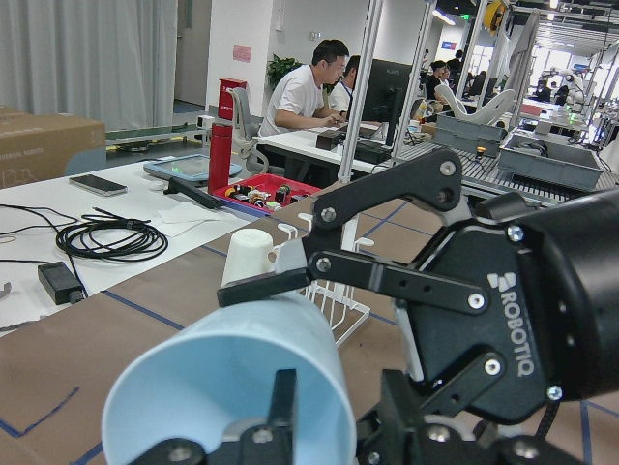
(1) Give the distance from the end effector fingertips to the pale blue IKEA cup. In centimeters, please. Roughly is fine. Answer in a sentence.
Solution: From the fingertips, the distance to the pale blue IKEA cup comes to 7 centimetres.
